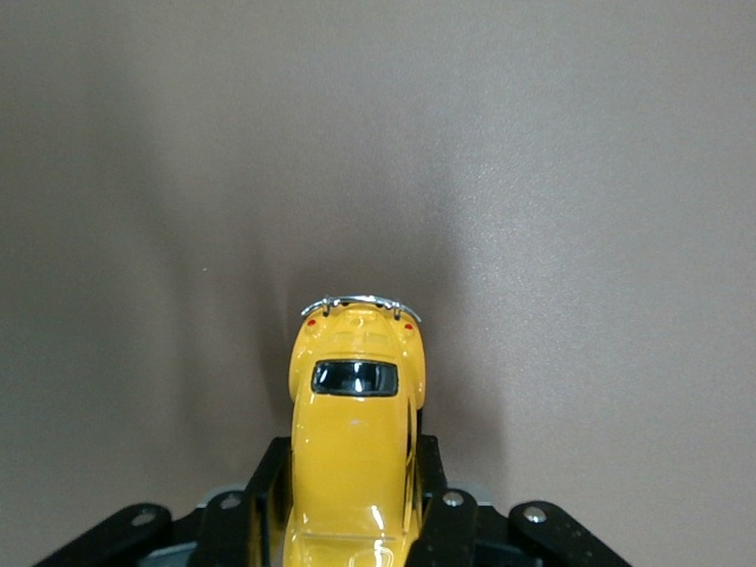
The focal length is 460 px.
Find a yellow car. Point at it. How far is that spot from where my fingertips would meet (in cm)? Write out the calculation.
Where the fingertips would meet: at (352, 461), depth ≈ 16.4 cm
Yellow car: at (358, 359), depth ≈ 13.4 cm
Ahead = object depth − fingertip depth = 13.4 − 16.4 = -3.0 cm
Right of the fingertips ≈ 0.4 cm
Down from the fingertips ≈ -4.2 cm
Total distance = √(ahead² + right² + down²) = √((-3.0)² + 0.4² + (-4.2)²) = 5.2 cm
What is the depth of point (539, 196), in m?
0.157
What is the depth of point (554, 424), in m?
0.166
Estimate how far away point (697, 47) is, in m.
0.148
